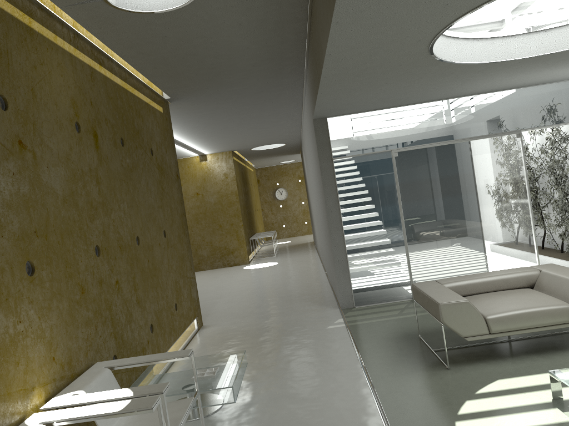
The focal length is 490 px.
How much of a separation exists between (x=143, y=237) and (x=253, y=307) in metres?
3.27

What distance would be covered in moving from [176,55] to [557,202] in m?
6.06

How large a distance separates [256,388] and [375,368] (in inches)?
43.1

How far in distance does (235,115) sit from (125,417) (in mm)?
6453

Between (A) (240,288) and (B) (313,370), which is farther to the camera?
(A) (240,288)

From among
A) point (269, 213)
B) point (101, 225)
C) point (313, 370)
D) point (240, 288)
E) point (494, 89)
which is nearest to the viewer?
point (101, 225)

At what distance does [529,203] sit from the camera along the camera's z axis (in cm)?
680

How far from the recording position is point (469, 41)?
190 inches

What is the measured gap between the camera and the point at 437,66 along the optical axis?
4.81 metres

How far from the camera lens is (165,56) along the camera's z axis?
5.14 meters

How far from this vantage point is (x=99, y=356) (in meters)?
3.71

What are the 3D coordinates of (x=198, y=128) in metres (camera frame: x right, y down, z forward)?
(-1.70, -1.66, 9.75)

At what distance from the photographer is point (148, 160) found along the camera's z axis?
5.71m

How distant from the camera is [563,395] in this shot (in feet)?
11.2

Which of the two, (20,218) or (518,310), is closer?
(20,218)

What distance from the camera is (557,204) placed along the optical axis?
7.49m

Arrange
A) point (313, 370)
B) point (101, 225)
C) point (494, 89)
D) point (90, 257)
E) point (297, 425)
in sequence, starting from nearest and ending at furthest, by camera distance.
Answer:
point (297, 425)
point (90, 257)
point (101, 225)
point (313, 370)
point (494, 89)

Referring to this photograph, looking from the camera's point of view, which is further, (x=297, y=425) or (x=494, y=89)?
(x=494, y=89)

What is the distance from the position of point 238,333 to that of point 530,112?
5.00 metres

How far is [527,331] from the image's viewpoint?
415cm

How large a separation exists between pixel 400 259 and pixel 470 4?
168 inches

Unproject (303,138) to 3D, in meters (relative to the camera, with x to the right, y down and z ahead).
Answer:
(0.47, -1.84, 12.13)

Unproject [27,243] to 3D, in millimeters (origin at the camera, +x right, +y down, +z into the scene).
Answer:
(-1545, 182, 2962)
